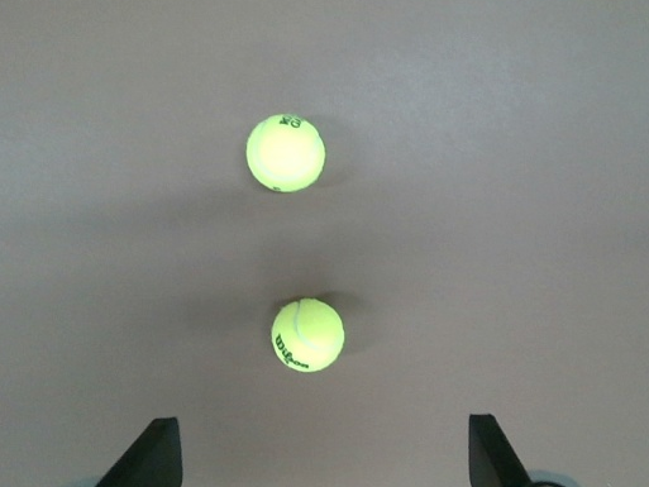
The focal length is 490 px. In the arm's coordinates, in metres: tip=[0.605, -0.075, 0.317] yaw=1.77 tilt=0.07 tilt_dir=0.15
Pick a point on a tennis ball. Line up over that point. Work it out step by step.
Tennis ball: at (285, 146)
Spot straight below the gripper: (343, 247)
Error right in the image ~ -0.046 m
Error up in the image ~ 0.097 m
Image right, in the arm's axes = (cos(yaw), sin(yaw)) = (cos(1.77), sin(1.77)) = (-0.198, 0.980)
Image up, in the arm's axes = (-sin(yaw), cos(yaw)) = (-0.980, -0.198)
Move = error right * image right + error up * image up = -0.046 * (-0.198, 0.980) + 0.097 * (-0.980, -0.198) = (-0.086, -0.064) m
New position = tip + move = (0.605, -0.075) + (-0.086, -0.064) = (0.519, -0.139) m
Distance to move = sqrt((-0.086)**2 + (-0.064)**2) = 0.107 m
Lined up before moving (within 0.02 m)? 0.107 >= 0.02, so no
